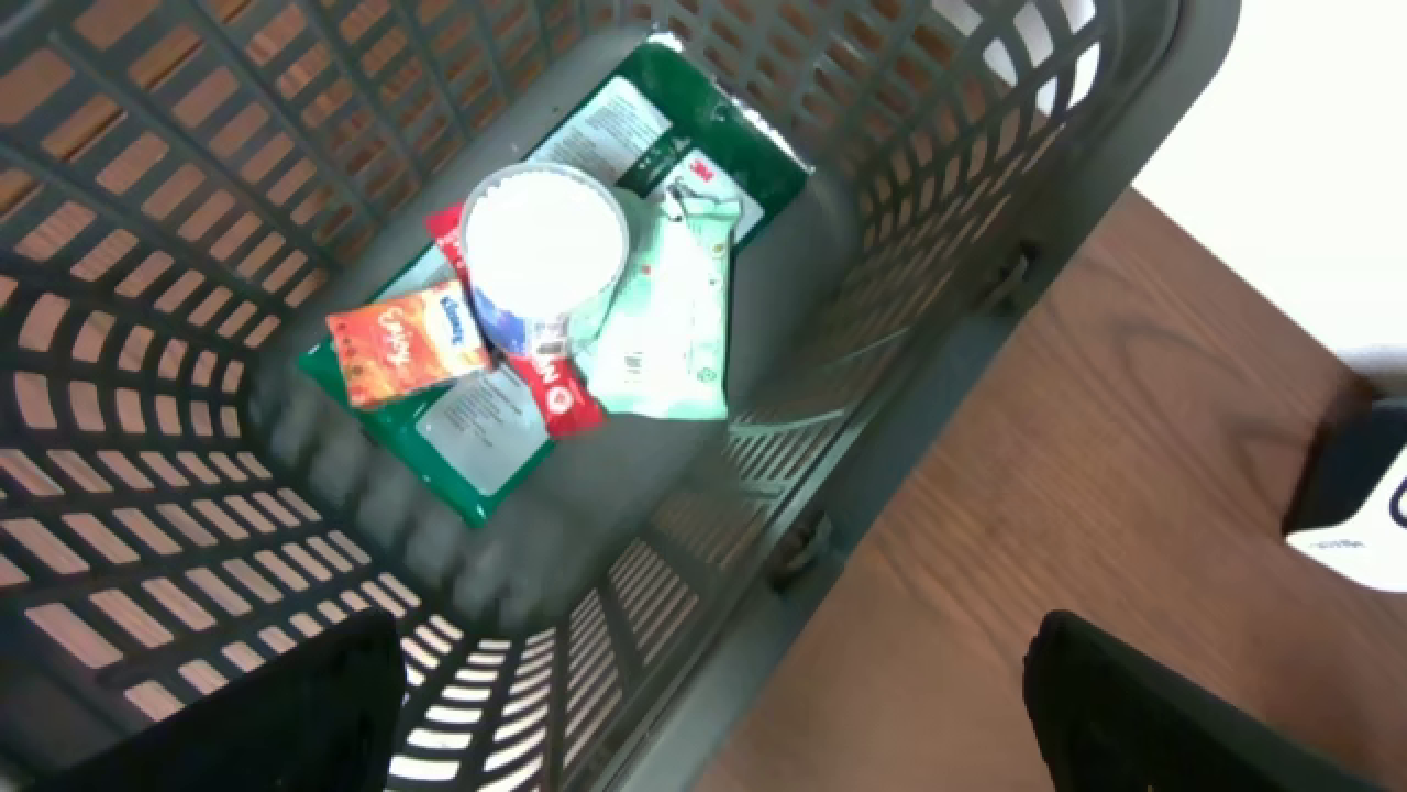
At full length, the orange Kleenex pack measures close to seven centimetres.
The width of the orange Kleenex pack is five centimetres.
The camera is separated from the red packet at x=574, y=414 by forty-one centimetres.
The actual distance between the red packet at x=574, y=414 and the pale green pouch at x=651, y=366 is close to five centimetres.
